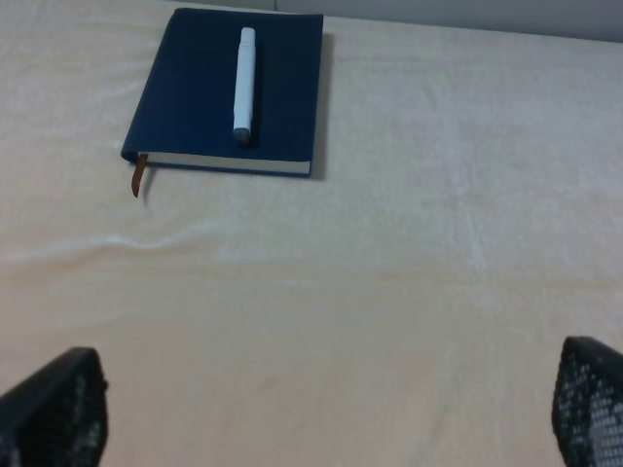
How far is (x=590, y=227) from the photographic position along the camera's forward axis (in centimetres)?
47.5

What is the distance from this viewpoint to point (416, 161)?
0.513 metres

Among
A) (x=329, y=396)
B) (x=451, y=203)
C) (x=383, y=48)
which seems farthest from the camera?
(x=383, y=48)

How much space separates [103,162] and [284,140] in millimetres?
153

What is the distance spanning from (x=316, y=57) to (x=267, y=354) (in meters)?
0.307

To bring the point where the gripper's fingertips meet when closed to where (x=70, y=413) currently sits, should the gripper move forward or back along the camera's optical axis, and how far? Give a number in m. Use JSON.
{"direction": "back", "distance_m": 0.019}

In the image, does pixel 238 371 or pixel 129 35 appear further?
pixel 129 35

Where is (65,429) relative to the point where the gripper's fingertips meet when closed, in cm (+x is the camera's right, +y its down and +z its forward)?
(-4.6, 0.2, -2.0)

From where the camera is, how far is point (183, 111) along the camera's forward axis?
1.683 feet

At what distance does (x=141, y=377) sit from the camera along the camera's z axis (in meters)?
0.382

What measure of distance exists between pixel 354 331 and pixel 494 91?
30.7 centimetres

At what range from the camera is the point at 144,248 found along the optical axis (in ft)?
1.455

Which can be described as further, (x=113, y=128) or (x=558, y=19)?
(x=558, y=19)

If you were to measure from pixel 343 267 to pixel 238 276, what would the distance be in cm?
7.9

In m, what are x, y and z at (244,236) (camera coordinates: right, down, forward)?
(-0.050, 0.000, 0.455)

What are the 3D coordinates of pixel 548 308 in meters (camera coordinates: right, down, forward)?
(0.172, 0.052, 0.425)

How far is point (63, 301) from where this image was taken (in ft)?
1.357

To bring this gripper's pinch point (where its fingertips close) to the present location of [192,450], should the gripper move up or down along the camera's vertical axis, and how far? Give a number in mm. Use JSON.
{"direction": "down", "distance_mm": 98}

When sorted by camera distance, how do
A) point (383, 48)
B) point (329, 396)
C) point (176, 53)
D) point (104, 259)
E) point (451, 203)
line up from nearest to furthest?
point (329, 396) → point (104, 259) → point (451, 203) → point (176, 53) → point (383, 48)

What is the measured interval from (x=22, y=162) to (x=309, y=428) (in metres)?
0.323

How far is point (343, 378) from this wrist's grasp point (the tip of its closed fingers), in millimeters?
274

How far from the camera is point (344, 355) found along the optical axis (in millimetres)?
396

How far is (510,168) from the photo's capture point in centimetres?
51.3

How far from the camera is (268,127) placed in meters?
0.503

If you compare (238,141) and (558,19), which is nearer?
(238,141)

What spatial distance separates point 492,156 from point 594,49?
8.63 inches

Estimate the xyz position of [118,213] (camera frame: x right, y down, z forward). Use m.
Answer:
(-0.150, -0.019, 0.463)
